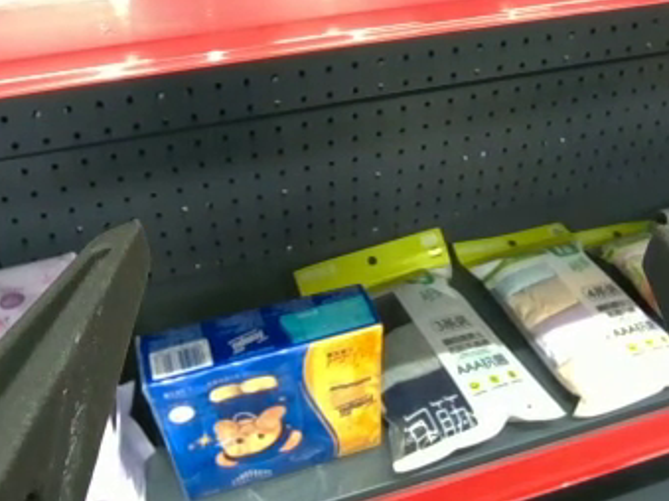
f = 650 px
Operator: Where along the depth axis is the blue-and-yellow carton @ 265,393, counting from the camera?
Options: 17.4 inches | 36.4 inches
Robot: 17.4 inches
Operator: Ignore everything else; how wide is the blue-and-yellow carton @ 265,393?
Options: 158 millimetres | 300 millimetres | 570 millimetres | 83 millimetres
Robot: 158 millimetres
